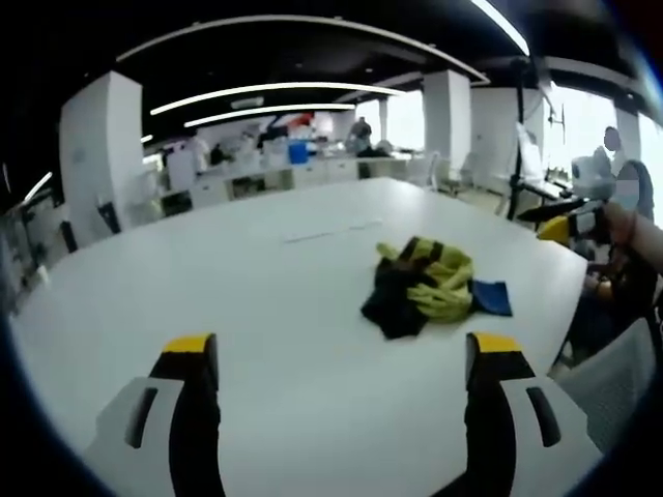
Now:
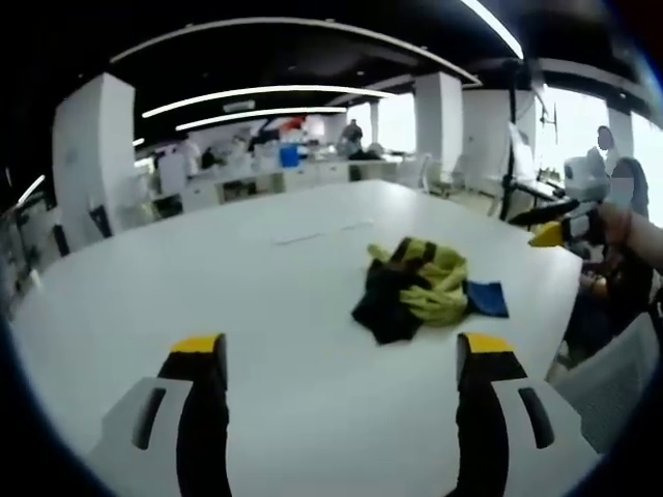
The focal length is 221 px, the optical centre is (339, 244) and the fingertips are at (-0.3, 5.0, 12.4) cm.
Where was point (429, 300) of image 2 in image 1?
[435, 298]
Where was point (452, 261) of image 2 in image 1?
[457, 260]
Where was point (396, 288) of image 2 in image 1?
[404, 286]
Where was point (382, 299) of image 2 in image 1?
[391, 298]
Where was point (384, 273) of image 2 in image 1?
[393, 273]
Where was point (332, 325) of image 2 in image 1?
[339, 324]
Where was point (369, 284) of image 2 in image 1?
[378, 281]
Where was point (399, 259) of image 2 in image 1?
[407, 258]
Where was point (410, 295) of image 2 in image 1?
[417, 293]
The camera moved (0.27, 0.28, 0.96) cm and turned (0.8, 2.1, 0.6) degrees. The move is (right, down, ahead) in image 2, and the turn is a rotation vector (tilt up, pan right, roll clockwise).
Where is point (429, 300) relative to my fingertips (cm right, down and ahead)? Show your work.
In image 1: (435, 298)
Lens distortion: small
Without the rotation = (435, 298) rotated by (-0.8, -2.1, -0.6) degrees = (426, 299)
Shift in x = 426 - 429 = -3 px, too small to triangulate
Depth by eye ≈ 27.8 cm
Right of the camera ≈ 12.4 cm
Down from the camera ≈ 7.8 cm
From the fingertips = (right, down, depth) - fingertips = (12.4, 7.8, 27.8) - (-0.3, 5.0, 12.4) = (12.7, 2.8, 15.4) cm
If I closed now, would that point be between the fingertips? no
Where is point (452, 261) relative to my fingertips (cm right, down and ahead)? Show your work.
In image 1: (457, 260)
Lens distortion: small
Without the rotation = (457, 260) rotated by (-0.8, -2.1, -0.6) degrees = (447, 262)
Shift in x = 447 - 452 = -5 px, too small to triangulate
Depth by eye ≈ 30.9 cm
Right of the camera ≈ 17.5 cm
Down from the camera ≈ 2.7 cm
From the fingertips = (right, down, depth) - fingertips = (17.5, 2.7, 30.9) - (-0.3, 5.0, 12.4) = (17.8, -2.3, 18.5) cm
If I closed now, would that point be between the fingertips? no
